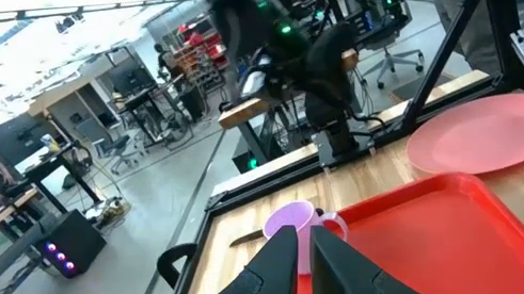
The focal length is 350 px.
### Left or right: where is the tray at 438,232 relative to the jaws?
Right.

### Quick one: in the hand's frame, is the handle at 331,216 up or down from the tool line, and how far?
Down 17.2 centimetres.

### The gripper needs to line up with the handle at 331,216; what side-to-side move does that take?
Right 7.4 centimetres.

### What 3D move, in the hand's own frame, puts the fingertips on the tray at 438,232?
Right 21.8 centimetres, down 17.5 centimetres and forward 33.7 centimetres.

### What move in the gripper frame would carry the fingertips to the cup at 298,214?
Right 2.4 centimetres, down 17.5 centimetres and forward 39.8 centimetres.

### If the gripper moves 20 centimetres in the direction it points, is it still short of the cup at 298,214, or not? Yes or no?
Yes.

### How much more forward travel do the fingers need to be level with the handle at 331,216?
38.3 centimetres.

